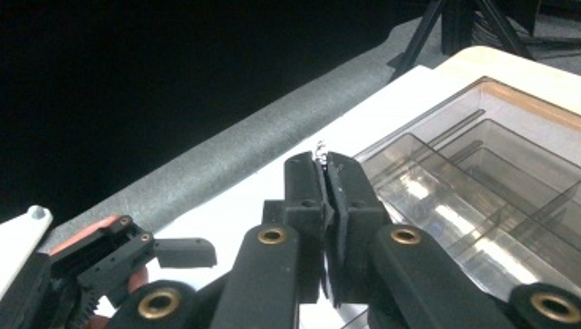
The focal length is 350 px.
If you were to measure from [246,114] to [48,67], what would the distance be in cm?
63.7

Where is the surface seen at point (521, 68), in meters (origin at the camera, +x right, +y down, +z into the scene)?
(0.275, -0.114, 0.412)

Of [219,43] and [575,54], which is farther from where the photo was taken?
[575,54]

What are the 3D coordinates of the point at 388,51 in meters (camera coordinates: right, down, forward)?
(0.415, -0.480, 1.460)

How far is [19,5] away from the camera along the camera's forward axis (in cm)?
79.9

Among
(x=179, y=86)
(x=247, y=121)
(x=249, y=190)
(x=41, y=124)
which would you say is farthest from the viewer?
(x=247, y=121)

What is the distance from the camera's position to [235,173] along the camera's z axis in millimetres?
1224

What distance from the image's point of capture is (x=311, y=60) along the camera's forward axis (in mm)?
1334

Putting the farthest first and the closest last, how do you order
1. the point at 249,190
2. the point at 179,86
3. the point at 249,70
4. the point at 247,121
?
the point at 247,121 > the point at 249,70 > the point at 179,86 > the point at 249,190

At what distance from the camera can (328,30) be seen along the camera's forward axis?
4.241ft

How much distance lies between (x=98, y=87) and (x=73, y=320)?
0.953 m

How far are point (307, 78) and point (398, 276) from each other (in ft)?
4.473

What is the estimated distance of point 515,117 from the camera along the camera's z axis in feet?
0.795

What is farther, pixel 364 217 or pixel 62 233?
pixel 62 233

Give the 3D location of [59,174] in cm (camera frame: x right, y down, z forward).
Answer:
(-72.4, 3.2, 105.8)

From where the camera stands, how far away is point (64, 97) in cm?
94.6

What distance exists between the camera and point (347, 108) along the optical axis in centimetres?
129.0

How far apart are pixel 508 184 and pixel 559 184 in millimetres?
40

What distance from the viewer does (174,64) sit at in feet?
3.479

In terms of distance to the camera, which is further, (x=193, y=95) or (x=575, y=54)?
(x=575, y=54)

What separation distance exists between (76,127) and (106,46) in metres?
0.262

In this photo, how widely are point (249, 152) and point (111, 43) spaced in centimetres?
55.9

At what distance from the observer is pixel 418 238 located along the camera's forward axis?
0.229 feet
